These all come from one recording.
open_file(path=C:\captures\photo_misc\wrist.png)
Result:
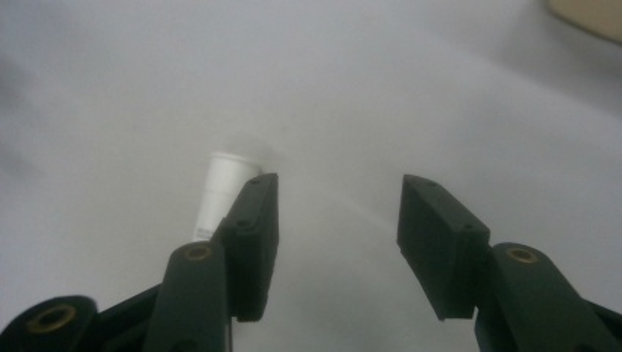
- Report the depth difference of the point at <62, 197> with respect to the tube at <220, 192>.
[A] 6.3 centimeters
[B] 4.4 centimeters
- B
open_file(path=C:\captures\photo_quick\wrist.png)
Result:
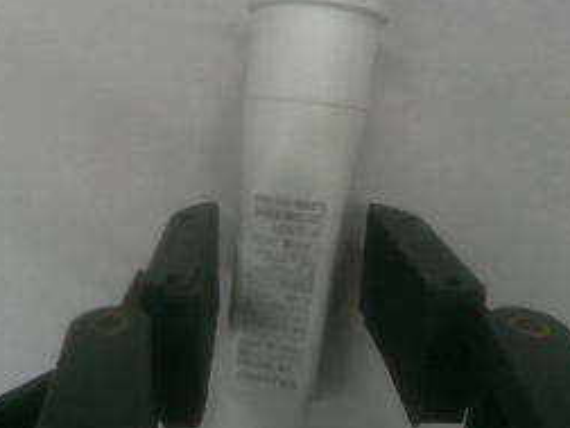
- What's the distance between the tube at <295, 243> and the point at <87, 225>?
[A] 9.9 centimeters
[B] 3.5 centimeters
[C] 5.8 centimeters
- C
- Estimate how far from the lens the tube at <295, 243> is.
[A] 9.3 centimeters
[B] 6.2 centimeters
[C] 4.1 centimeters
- A
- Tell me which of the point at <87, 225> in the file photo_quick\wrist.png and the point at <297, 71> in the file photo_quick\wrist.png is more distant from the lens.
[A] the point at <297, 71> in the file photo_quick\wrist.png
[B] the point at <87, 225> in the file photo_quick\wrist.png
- B
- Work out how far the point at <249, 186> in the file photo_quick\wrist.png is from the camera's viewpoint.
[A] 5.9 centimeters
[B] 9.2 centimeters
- B
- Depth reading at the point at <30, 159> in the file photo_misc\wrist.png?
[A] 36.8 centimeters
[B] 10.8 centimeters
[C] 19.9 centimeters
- C
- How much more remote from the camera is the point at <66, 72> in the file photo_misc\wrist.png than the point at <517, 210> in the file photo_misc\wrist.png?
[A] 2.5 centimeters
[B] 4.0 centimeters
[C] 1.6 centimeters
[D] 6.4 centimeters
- D
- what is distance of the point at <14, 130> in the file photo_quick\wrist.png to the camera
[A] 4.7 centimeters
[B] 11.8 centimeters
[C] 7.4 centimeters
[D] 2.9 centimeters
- B
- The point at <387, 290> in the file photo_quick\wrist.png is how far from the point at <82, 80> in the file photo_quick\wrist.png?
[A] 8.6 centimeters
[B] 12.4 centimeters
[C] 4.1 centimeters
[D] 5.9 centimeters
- A
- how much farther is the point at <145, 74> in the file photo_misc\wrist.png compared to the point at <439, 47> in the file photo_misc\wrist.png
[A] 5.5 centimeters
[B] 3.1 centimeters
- B
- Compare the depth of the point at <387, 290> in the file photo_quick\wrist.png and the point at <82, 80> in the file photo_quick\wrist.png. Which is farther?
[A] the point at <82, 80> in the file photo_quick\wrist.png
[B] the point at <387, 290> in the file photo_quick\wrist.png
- A
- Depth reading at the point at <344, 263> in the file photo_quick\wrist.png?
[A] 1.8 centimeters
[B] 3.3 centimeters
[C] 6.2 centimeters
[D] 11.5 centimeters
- D
